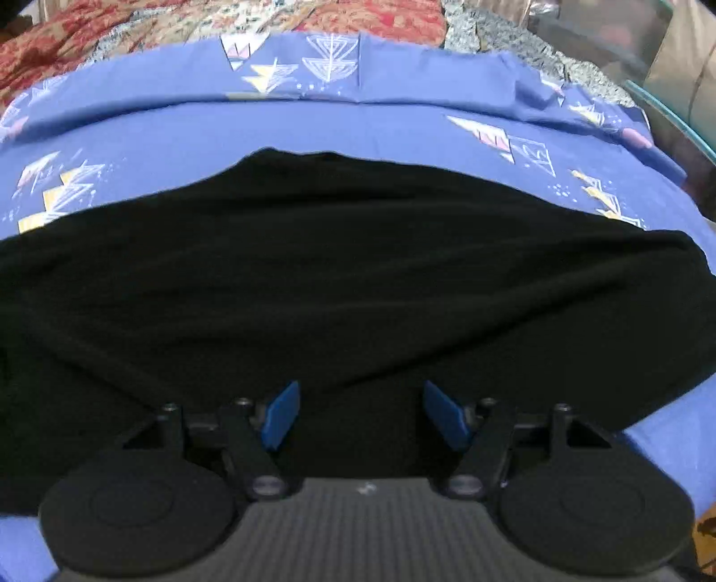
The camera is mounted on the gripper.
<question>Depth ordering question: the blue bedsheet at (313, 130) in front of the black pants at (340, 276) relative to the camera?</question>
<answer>no</answer>
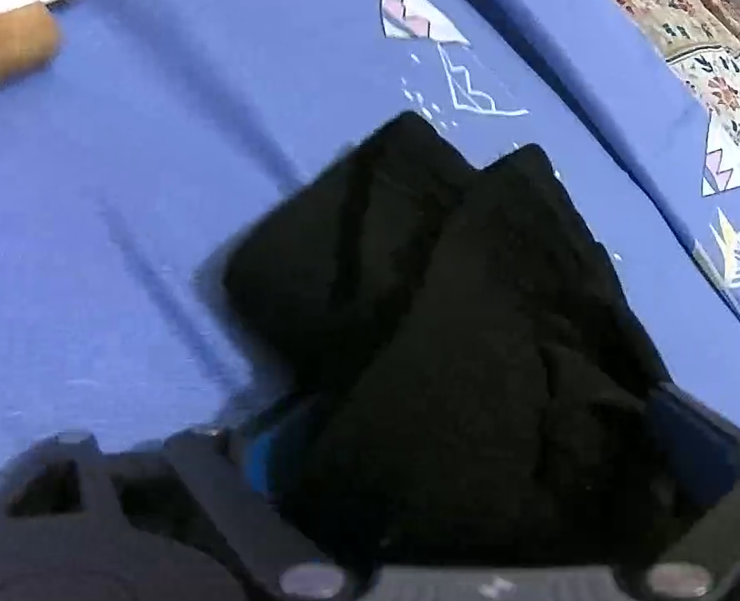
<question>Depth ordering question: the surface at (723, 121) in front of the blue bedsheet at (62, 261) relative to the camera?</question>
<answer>no</answer>
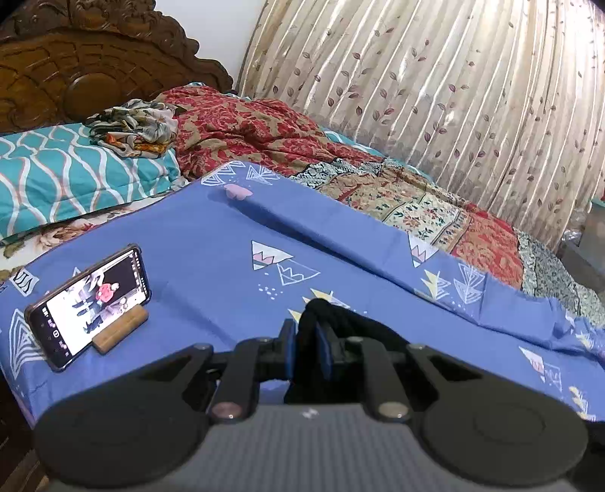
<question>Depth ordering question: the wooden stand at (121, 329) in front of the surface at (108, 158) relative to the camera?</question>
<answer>yes</answer>
